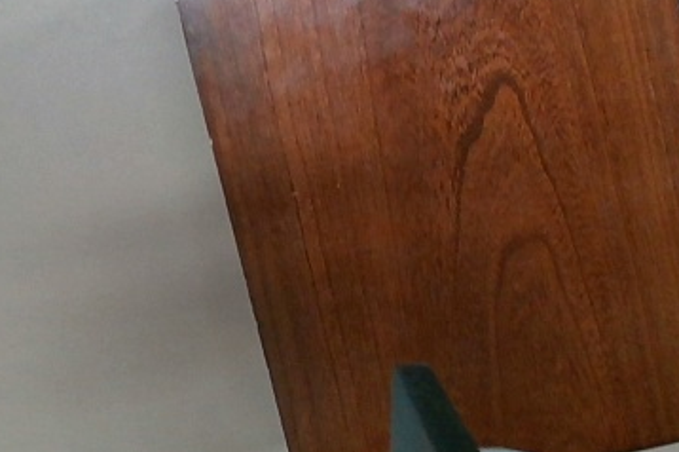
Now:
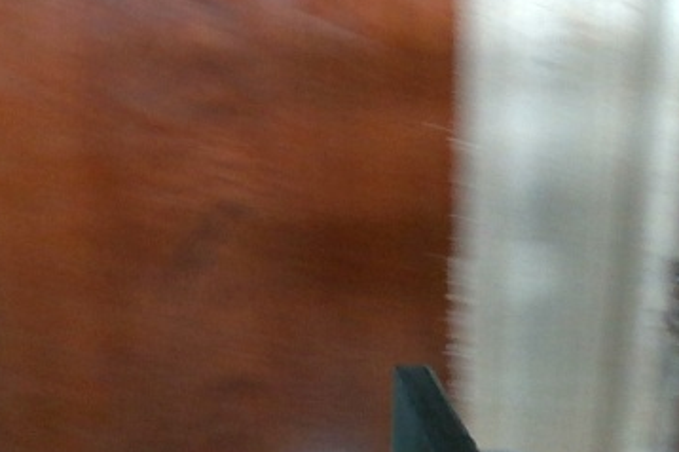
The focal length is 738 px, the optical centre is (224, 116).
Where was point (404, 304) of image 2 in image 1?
[657, 130]
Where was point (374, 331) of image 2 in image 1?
[636, 160]
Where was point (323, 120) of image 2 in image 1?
out of view
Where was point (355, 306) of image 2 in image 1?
[617, 142]
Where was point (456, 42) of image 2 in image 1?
out of view
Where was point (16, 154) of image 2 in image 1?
[307, 74]
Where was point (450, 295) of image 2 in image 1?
out of view
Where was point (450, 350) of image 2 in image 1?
out of view
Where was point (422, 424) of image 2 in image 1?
on the gripper
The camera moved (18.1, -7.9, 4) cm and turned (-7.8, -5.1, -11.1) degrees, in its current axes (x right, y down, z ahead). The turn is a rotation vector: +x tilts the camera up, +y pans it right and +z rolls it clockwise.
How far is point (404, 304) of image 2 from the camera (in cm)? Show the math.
In image 1: (657, 130)
Lens distortion: small
Without the rotation = (657, 130) rotated by (7.8, 5.1, 11.1) degrees = (748, 122)
Disparity in x = 748 - 404 = 344 px
Pixels from centre = 748 - 224 = 524 px
Depth = (focal length · move right - pixels from centre · move ahead) / disparity = (738 · 18.1 - 524 · 4) / 344 = (13357.8 - 2096) / 344 = 11261.8 / 344 = 32.7 cm
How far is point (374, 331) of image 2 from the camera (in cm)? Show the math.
In image 1: (636, 160)
Lens distortion: small
Without the rotation = (636, 160) rotated by (7.8, 5.1, 11.1) degrees = (716, 149)
Disparity in x = 716 - 374 = 342 px
Pixels from centre = 716 - 224 = 492 px
Depth = (focal length · move right - pixels from centre · move ahead) / disparity = (738 · 18.1 - 492 · 4) / 342 = (13357.8 - 1968) / 342 = 11389.8 / 342 = 33.3 cm
